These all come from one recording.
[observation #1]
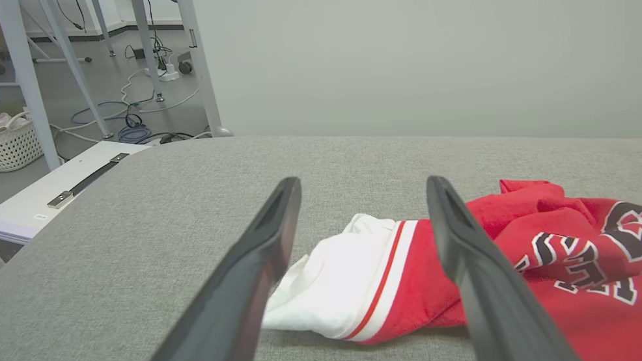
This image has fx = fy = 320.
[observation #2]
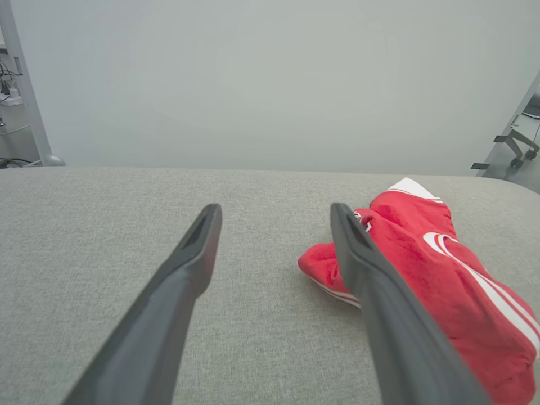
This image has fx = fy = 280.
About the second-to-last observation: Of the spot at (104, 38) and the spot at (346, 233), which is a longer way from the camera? the spot at (104, 38)
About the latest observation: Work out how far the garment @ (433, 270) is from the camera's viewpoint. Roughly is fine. 206 mm
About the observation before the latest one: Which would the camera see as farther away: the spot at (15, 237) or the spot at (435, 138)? the spot at (15, 237)
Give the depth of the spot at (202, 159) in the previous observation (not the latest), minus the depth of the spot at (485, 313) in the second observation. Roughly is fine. 224 mm
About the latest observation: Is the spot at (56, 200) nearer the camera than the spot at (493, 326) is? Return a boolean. false
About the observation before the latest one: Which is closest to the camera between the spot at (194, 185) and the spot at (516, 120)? the spot at (194, 185)
